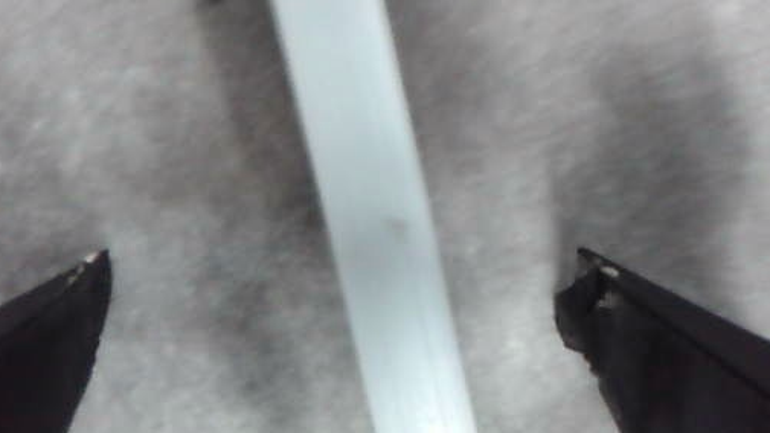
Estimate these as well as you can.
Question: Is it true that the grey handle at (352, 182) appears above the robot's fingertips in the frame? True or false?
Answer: True.

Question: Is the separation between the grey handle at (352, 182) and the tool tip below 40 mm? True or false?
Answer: True.

